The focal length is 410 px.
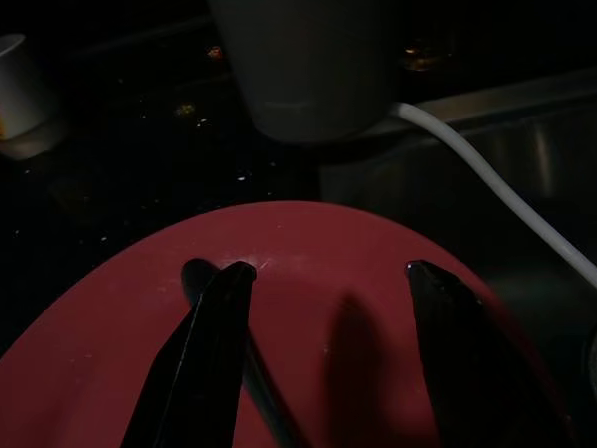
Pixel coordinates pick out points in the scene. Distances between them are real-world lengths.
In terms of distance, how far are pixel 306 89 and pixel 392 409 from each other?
0.17 m

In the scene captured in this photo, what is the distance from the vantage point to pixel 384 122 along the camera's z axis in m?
0.27

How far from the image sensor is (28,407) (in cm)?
16.2

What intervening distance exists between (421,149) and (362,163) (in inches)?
1.55

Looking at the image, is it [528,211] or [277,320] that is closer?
[277,320]

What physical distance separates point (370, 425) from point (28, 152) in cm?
36.0

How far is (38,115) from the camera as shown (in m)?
0.34

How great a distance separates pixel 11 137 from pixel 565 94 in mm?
418

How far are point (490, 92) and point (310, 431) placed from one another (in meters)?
0.25

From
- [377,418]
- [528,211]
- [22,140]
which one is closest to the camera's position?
[377,418]

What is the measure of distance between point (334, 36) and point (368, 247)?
0.11 metres

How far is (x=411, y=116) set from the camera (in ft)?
0.86

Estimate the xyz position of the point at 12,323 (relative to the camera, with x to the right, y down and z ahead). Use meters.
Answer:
(-0.156, 0.054, 0.222)

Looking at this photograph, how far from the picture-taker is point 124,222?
0.26m

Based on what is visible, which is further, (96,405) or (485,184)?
(485,184)

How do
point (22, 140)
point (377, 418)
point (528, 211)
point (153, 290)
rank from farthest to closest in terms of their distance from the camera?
point (22, 140) → point (528, 211) → point (153, 290) → point (377, 418)

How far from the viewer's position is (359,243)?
0.573ft

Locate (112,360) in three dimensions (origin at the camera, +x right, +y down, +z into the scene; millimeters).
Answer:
(-82, 61, 180)

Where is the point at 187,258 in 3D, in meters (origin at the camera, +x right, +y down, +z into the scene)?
(-0.054, 0.017, 0.200)

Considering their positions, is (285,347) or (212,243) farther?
(212,243)

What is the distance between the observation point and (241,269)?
102mm

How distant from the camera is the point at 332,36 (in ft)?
0.67

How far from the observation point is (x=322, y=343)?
0.16 metres
